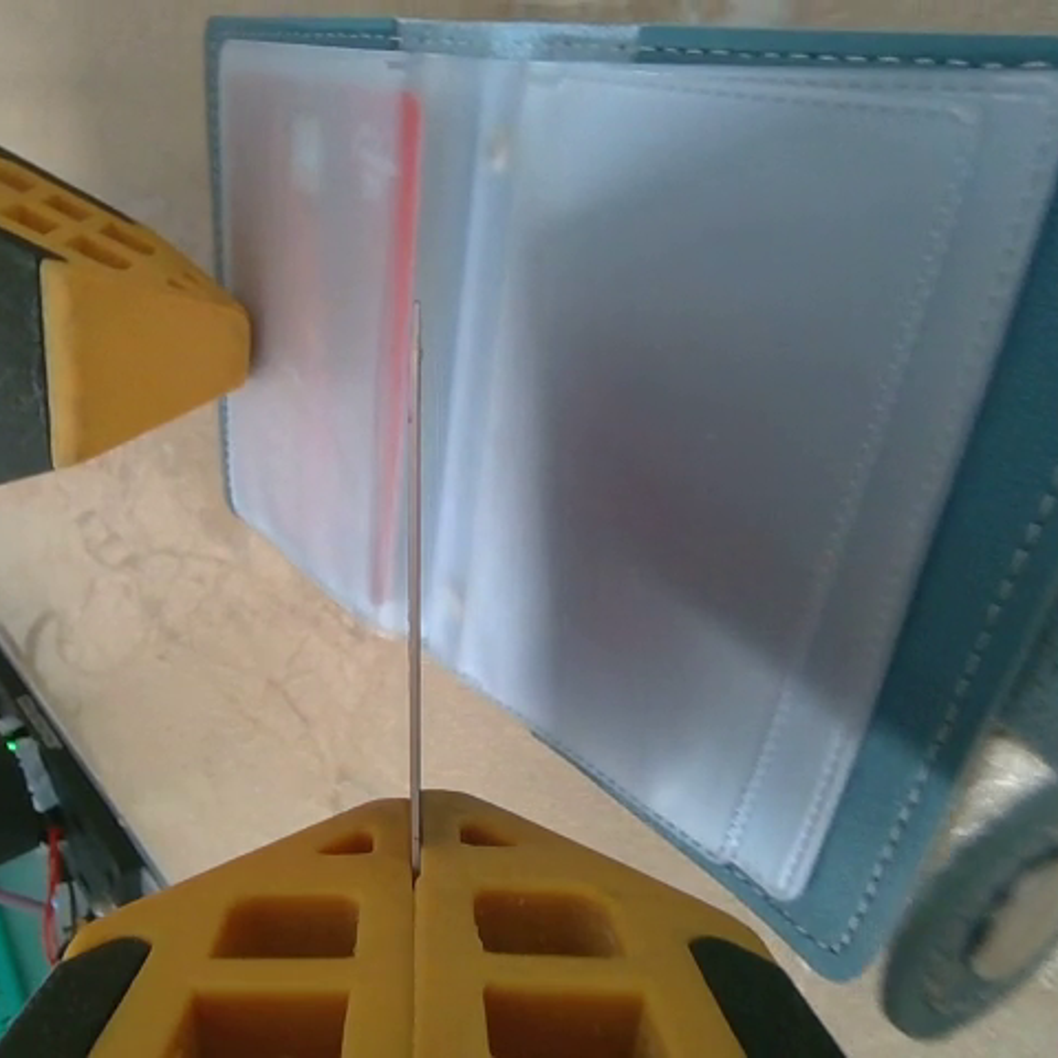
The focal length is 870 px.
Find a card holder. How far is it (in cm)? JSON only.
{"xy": [717, 292], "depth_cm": 10.5}
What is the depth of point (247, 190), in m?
0.175
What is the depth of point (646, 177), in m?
0.108
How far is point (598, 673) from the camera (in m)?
0.135
